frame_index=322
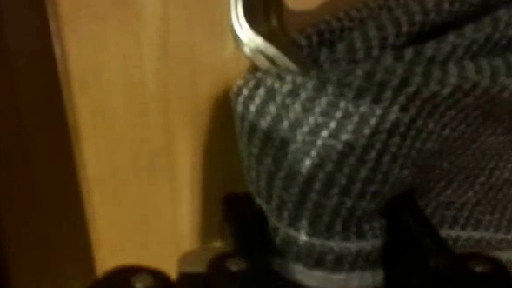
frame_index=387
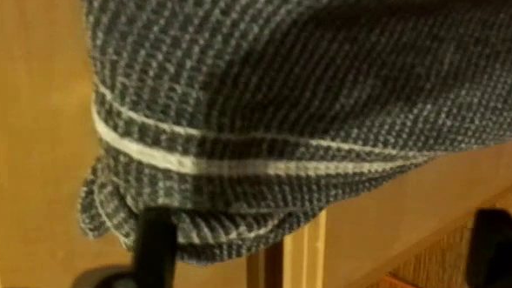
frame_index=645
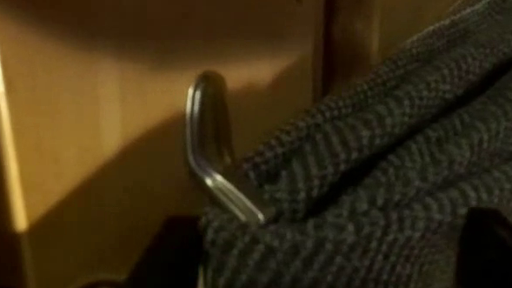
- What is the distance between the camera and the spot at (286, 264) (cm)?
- 14.4 cm
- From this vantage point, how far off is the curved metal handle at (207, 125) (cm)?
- 15.8 cm
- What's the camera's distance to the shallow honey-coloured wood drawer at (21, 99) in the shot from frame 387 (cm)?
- 18.3 cm
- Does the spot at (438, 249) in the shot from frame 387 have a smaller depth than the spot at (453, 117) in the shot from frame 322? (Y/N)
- N
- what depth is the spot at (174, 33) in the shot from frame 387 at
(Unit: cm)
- 16.9 cm
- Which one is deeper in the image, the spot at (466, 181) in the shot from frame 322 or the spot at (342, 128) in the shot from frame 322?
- the spot at (466, 181) in the shot from frame 322
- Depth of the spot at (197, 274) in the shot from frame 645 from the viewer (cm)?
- 14.7 cm
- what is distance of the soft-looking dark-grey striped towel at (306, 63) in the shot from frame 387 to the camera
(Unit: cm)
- 18.8 cm
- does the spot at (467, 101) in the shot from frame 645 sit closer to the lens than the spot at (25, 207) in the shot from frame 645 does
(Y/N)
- N
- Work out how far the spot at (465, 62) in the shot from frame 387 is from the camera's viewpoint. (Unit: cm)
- 22.3 cm
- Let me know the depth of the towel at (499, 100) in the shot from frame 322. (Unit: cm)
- 16.1 cm
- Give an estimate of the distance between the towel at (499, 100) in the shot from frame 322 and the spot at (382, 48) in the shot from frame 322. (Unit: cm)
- 3.1 cm
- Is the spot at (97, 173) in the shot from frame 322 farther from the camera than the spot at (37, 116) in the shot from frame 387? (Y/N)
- N
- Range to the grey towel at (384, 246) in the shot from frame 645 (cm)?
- 15.4 cm
